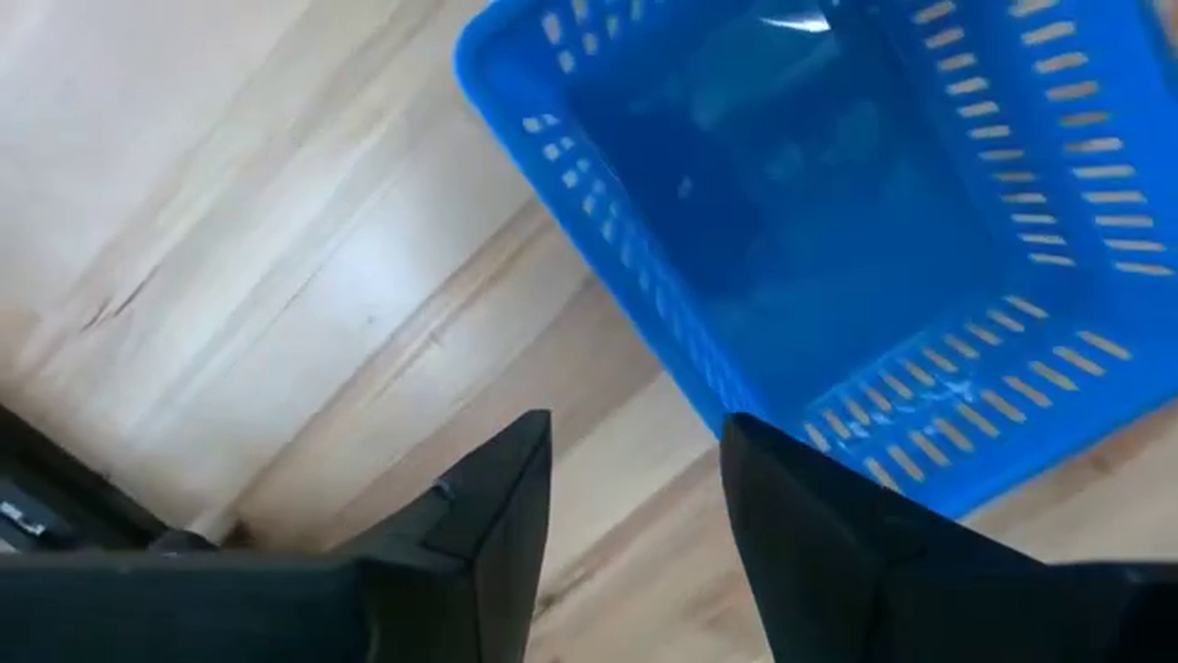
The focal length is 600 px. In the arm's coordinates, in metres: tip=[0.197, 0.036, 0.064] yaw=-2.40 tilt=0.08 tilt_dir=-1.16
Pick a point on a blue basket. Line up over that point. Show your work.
Blue basket: pixel (856, 183)
Going straight down, the gripper lands at: (618, 319)
Gap right in the image ~ 0.074 m
Gap up in the image ~ 0.044 m
Image right, in the arm's axes = (cos(yaw), sin(yaw)) = (cos(-2.40), sin(-2.40)) = (-0.737, -0.675)
Image up, in the arm's axes = (-sin(yaw), cos(yaw)) = (0.675, -0.737)
Move = gap right * image right + gap up * image up = 0.074 * (-0.737, -0.675) + 0.044 * (0.675, -0.737) = (-0.025, -0.082) m
Target = tip + move = (0.197, 0.036) + (-0.025, -0.082) = (0.172, -0.046) m
Distance to move = sqrt((-0.025)**2 + (-0.082)**2) = 0.086 m
Lined up to begin with (within 0.02 m)? 0.086 >= 0.02, so no
